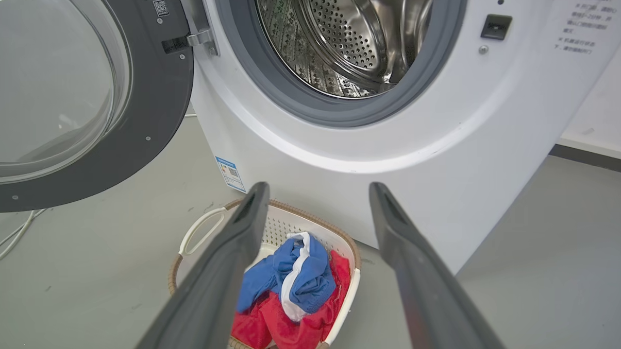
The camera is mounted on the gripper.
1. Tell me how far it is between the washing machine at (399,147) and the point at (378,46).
roughly 41.1 centimeters
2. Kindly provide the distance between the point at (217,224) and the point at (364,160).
roughly 31.3 centimeters
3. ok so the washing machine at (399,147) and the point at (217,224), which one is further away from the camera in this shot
the point at (217,224)
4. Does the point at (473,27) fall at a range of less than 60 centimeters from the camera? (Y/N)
Y
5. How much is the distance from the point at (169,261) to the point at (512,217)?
roughly 86.9 centimeters
